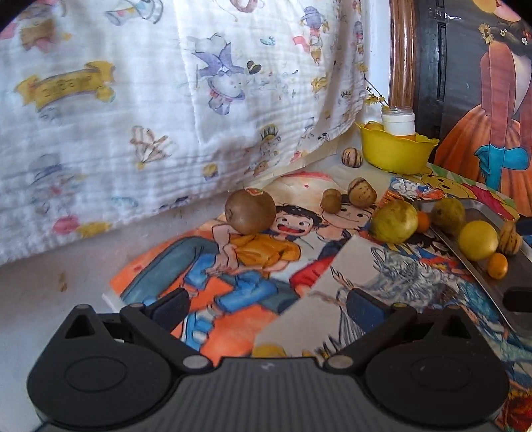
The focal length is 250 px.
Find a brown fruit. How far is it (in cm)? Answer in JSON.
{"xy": [250, 207], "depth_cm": 27.4}
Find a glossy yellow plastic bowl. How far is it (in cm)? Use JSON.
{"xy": [386, 152], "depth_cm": 48.6}
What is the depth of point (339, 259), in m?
0.247
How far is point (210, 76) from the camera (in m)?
0.169
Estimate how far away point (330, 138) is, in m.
0.426
